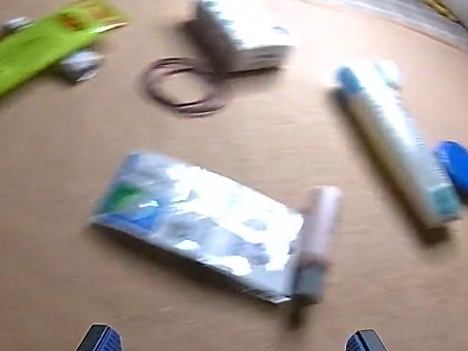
Operator: If air were blown at the pink tube from the outside inward toward the photo's middle, which way would the pink tube be pushed, right or left?
Robot: left
Operator: If this photo were printed as a transparency, would the pink tube appear on the left or right when viewed face-up?
Robot: right
